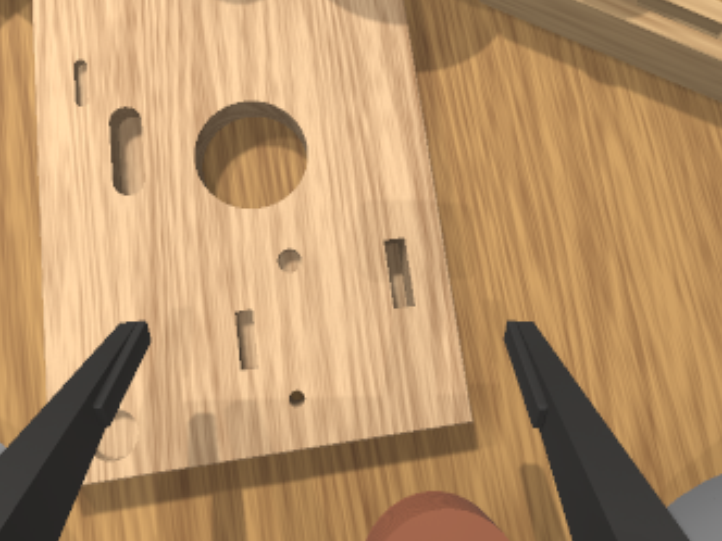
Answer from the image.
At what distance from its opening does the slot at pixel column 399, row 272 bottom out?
1.5 cm.

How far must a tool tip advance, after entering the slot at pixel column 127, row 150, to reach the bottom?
1.0 cm.

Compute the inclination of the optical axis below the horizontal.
82°.

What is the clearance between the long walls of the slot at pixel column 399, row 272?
0.8 cm.

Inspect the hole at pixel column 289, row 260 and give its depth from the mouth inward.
0.5 cm.

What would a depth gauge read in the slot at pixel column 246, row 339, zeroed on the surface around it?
0.6 cm.

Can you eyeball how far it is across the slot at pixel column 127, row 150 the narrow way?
1.1 cm.

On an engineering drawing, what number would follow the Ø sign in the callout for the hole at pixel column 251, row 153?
4.1 cm.

